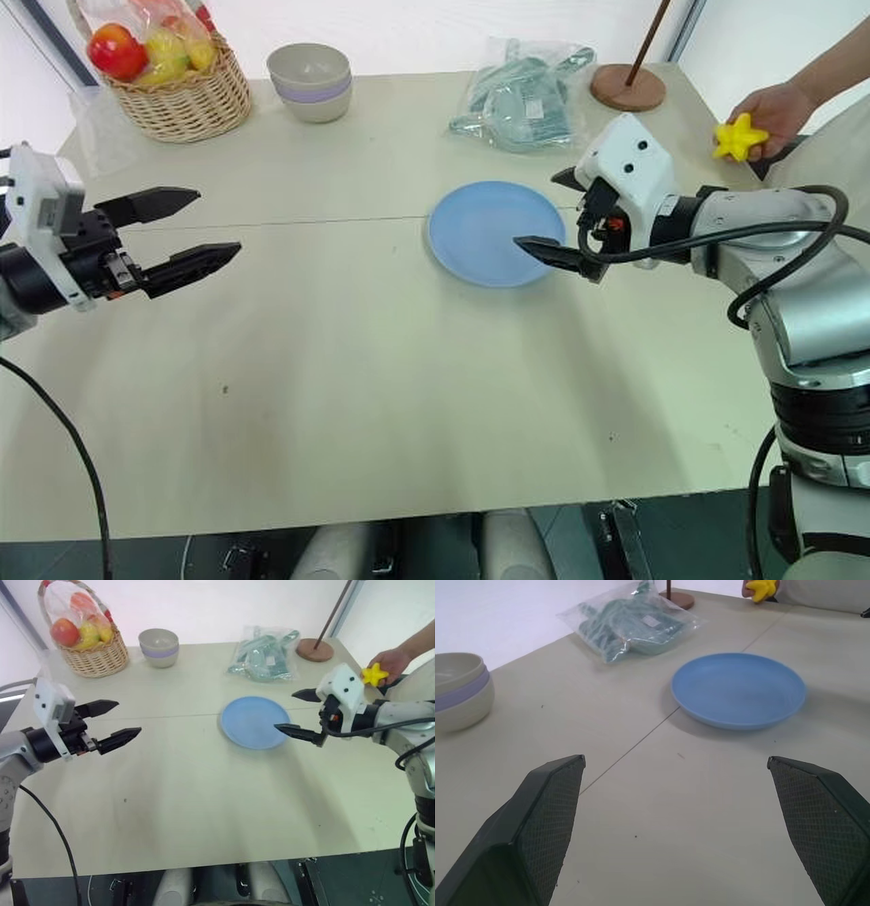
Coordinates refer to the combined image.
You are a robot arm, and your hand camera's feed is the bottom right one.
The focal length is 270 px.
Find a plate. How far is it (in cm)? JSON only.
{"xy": [739, 690], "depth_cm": 42.2}
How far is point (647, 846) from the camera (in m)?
0.259
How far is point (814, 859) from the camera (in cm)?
7.6
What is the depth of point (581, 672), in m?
0.533
